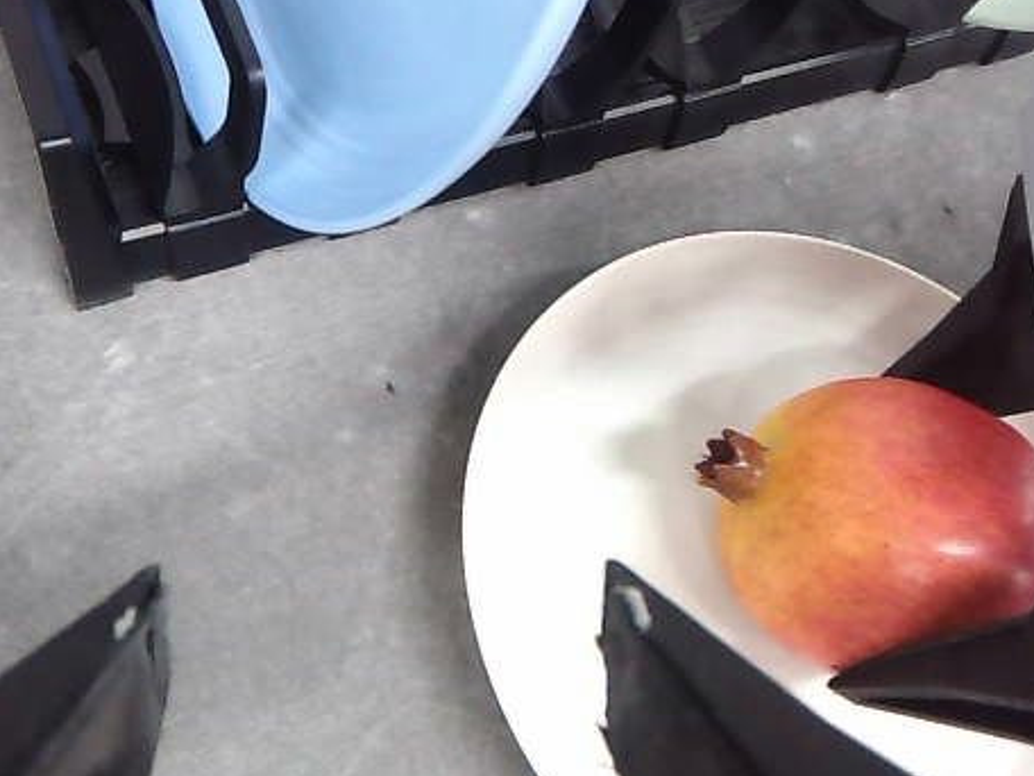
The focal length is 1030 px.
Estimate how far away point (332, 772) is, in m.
0.268
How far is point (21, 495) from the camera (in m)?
0.284
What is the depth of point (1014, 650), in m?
0.210
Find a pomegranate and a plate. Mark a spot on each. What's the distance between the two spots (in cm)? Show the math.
Pomegranate: at (890, 516), depth: about 23.3 cm
Plate: at (699, 330), depth: about 32.9 cm
Offset in the image plane: about 4.6 cm
Depth offset = 32.9 - 23.3 = 9.6 cm
Distance = sqrt(offset in the image plane^2 + depth offset^2) = sqrt(4.6^2 + 9.6^2) = 10.6 cm
